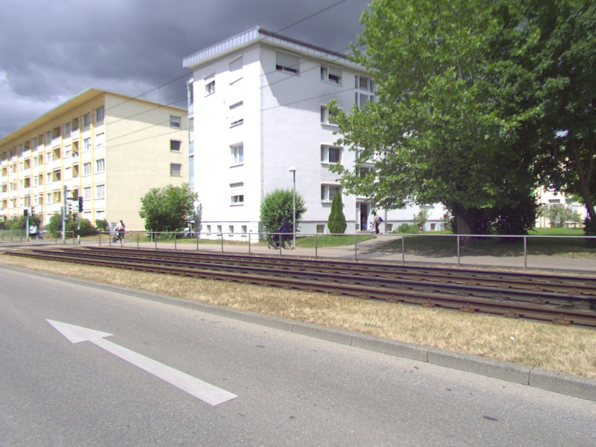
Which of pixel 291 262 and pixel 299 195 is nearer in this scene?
pixel 291 262

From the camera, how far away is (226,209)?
3139cm

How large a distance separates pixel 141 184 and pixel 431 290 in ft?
149

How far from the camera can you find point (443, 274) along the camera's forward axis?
12576 millimetres

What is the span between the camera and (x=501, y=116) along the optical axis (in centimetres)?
1439

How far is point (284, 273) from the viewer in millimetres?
13110

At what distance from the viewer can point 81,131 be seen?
52182 millimetres

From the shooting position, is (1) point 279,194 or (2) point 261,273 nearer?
(2) point 261,273

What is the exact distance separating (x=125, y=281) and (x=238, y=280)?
2.75 m

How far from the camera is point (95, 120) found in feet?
163

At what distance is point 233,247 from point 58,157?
137ft

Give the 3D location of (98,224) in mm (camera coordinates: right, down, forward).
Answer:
(-19767, 68, 46926)

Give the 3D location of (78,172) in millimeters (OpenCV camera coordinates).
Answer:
(-24594, -5613, 53086)

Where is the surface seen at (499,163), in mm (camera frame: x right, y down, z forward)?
(7905, -2267, 16981)

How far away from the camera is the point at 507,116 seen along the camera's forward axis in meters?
14.1

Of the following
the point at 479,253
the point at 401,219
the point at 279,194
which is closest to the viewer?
the point at 479,253

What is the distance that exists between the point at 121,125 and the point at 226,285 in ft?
139

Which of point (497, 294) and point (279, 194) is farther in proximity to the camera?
point (279, 194)

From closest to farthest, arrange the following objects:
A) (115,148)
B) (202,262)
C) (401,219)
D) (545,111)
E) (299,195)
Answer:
(545,111) < (202,262) < (299,195) < (401,219) < (115,148)

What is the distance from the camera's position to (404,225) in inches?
1448

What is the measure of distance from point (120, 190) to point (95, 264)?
32.6 meters

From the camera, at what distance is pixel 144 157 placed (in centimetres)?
5034

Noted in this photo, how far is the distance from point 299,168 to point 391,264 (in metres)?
16.5
